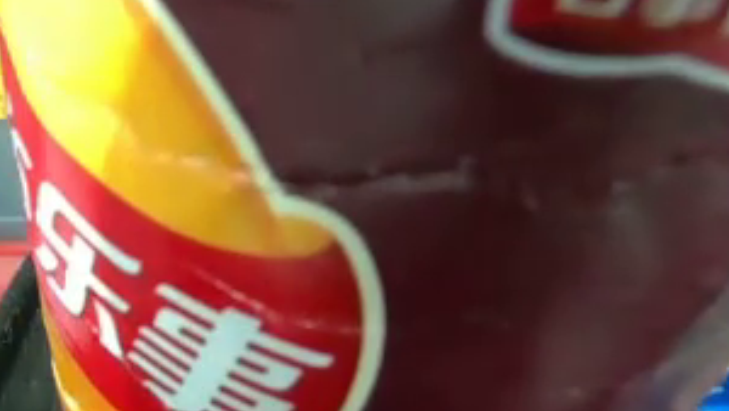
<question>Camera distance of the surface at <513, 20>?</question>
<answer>Close to 1.6 in.</answer>
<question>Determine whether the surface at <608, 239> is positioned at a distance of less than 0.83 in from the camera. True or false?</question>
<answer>false</answer>
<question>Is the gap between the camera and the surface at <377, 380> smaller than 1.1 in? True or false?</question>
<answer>false</answer>
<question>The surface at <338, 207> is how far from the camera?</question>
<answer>I'd estimate 1.8 in.</answer>
